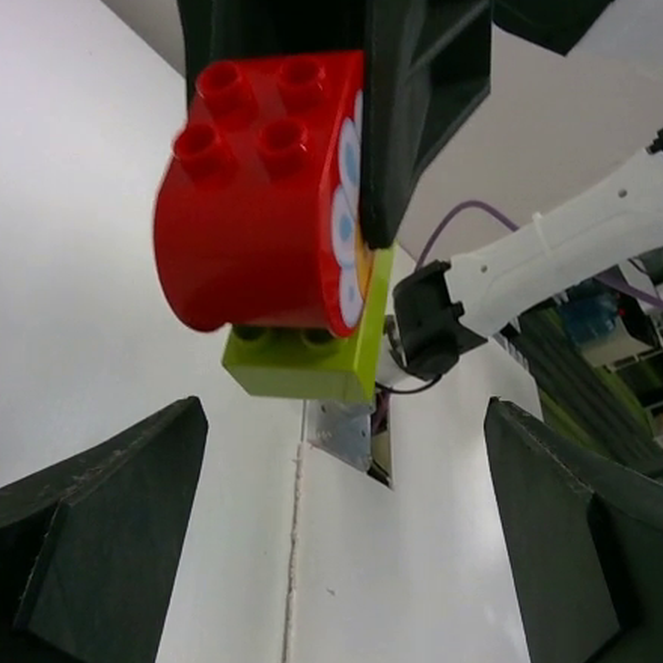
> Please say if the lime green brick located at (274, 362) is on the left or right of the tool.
The answer is left.
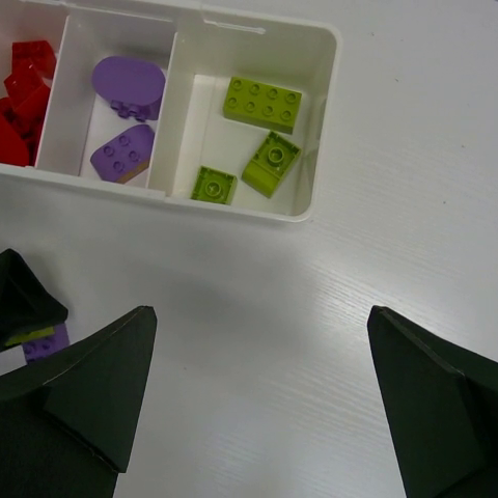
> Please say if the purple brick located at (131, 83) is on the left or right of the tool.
The answer is left.
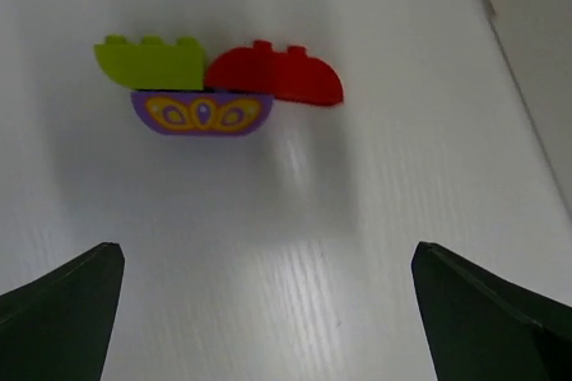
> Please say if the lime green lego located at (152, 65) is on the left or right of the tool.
The answer is left.
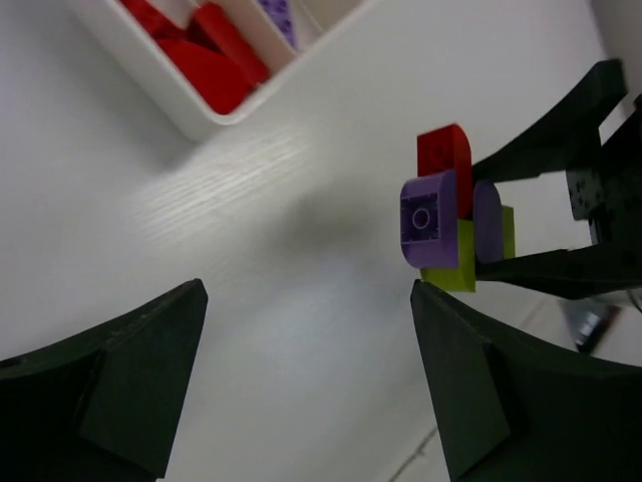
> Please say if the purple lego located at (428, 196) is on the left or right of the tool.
The answer is right.
